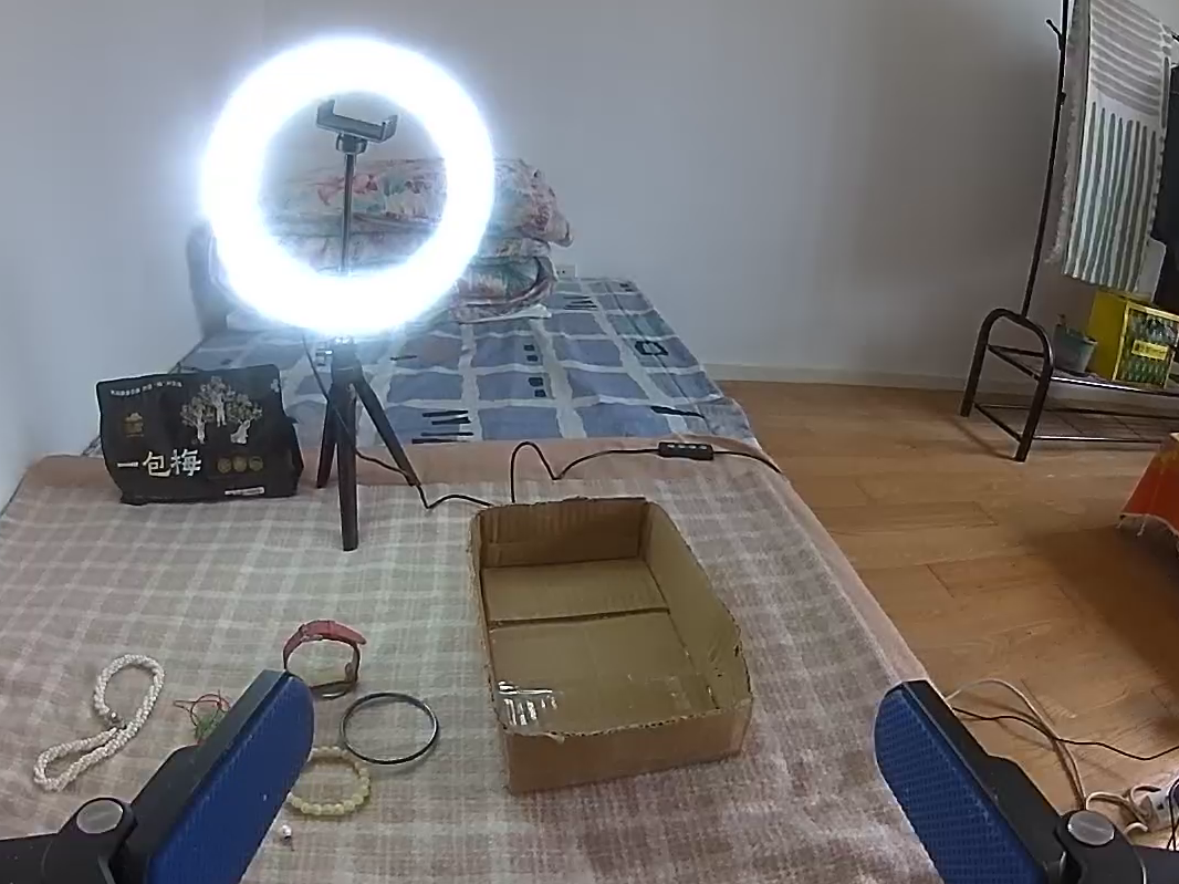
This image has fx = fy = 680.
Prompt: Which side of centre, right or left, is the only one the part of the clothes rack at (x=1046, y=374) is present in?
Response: right

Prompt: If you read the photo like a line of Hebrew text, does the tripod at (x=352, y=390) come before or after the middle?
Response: after

